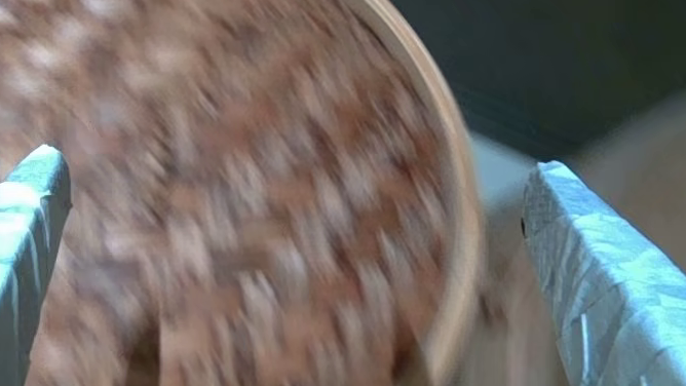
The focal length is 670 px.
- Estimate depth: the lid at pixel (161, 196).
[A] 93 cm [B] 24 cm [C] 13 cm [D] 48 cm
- B
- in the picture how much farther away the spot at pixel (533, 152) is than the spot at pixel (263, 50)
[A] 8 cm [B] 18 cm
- B
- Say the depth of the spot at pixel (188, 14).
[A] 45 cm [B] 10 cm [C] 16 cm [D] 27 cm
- D
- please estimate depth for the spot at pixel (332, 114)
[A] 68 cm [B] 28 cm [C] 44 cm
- B
